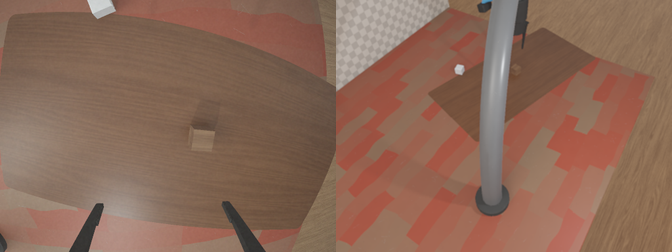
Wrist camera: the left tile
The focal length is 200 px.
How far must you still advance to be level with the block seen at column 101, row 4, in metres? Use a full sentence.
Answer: The block seen at column 101, row 4 lies ahead of the gripper tips, along the gripper axis, by 0.103 metres.
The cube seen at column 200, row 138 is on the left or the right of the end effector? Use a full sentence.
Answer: To line up with the cube seen at column 200, row 138, the gripper must shift right.
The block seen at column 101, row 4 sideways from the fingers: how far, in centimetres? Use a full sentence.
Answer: Measured left/right from the fingertips, the block seen at column 101, row 4 sits 6.7 centimetres left.
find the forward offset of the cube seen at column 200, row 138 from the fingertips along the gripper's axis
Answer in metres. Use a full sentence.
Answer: The forward distance from the fingertips along the approach axis to the cube seen at column 200, row 138 is 0.094 metres.
